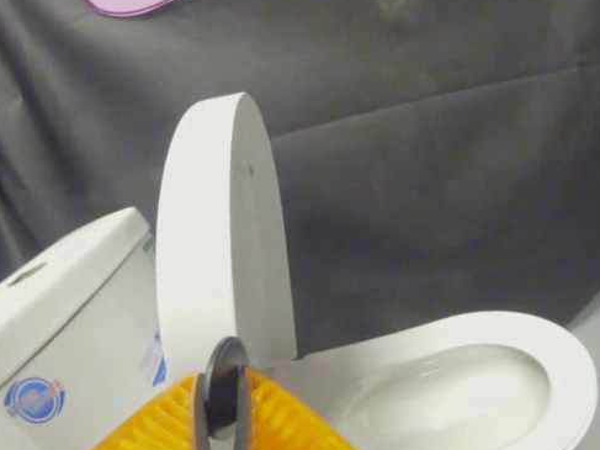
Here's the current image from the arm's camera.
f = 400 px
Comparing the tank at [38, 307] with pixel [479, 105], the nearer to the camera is the tank at [38, 307].
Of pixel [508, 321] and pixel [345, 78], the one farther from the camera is pixel [345, 78].
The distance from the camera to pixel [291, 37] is 61 centimeters.
